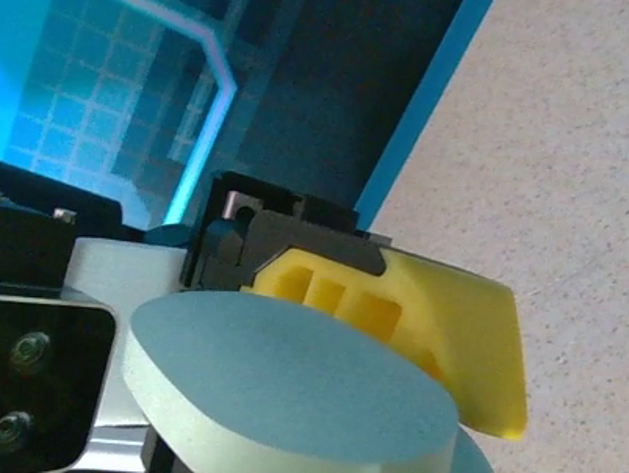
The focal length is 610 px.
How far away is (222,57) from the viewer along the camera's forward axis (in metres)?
0.697

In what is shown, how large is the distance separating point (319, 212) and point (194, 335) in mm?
91

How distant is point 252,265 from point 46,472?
0.220 feet

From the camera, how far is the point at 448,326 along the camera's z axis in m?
0.111

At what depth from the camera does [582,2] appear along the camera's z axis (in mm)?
554

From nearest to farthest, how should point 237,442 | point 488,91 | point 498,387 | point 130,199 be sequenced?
point 237,442, point 498,387, point 488,91, point 130,199

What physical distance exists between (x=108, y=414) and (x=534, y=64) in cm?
53.9

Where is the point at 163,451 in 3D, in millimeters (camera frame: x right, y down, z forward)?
(-39, 56, 156)

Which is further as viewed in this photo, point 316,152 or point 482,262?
point 316,152

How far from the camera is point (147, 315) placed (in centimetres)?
9.5

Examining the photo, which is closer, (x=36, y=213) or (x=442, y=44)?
(x=36, y=213)

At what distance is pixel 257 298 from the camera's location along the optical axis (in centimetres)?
10.7

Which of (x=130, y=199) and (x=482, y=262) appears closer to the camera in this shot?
(x=482, y=262)

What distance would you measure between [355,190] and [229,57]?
23.5cm

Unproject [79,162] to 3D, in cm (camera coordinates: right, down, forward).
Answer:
(-26.4, -8.3, 69.4)

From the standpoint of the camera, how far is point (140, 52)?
0.669m

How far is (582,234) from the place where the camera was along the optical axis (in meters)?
0.472

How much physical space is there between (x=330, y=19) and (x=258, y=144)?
16.6 cm

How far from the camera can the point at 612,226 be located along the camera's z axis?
451 millimetres

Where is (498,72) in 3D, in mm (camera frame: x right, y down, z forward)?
(187, -165, 629)

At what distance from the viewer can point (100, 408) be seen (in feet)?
0.530

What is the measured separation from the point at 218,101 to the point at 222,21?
86mm

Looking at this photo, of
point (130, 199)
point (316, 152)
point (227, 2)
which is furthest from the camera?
point (316, 152)
